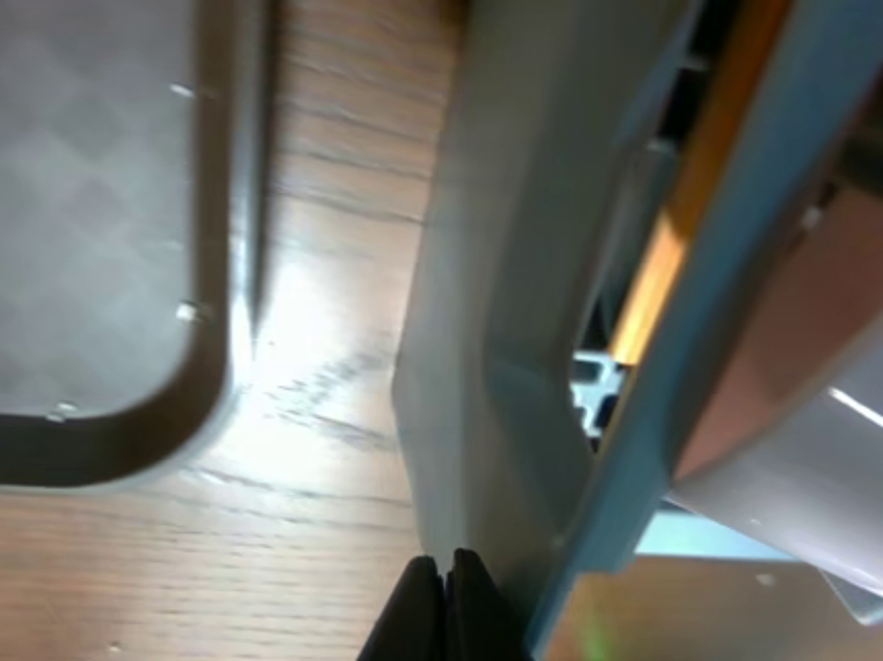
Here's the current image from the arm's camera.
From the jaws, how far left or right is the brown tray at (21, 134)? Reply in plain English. Seen from the wrist camera, the brown tray at (21, 134) is offset from the fingertips by 8.5 cm left.
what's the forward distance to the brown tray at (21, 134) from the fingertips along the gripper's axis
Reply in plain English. For the fingertips to be even with the brown tray at (21, 134), the arm must advance 7.1 cm.
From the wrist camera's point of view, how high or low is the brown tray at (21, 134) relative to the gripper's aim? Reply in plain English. For the arm to point straight at the brown tray at (21, 134), its up/down shift in the gripper's own frame is 5.8 cm up.
